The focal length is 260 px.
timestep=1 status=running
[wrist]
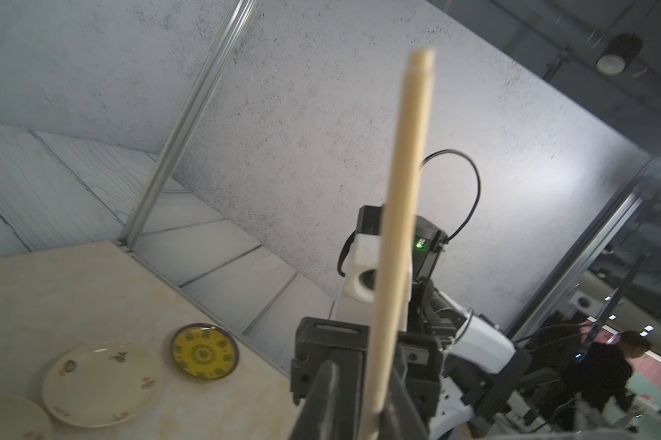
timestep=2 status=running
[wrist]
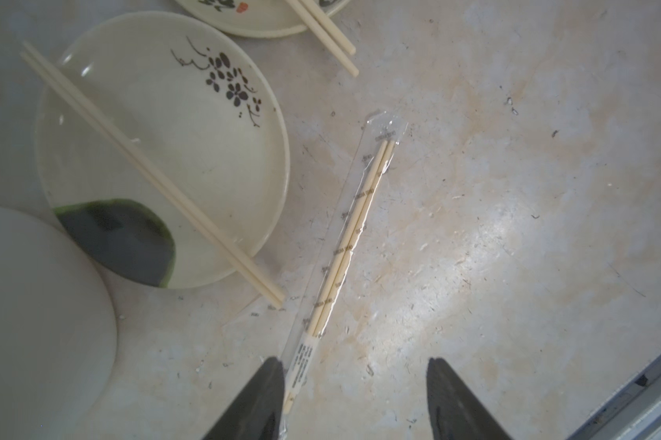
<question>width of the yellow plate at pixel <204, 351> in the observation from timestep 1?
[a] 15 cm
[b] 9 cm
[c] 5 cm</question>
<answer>a</answer>
